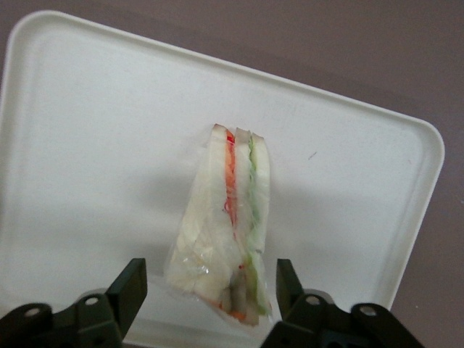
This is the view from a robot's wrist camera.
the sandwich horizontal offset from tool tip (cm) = right 0.9
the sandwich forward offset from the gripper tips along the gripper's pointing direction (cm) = 4.7
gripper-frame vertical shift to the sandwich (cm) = up 0.9
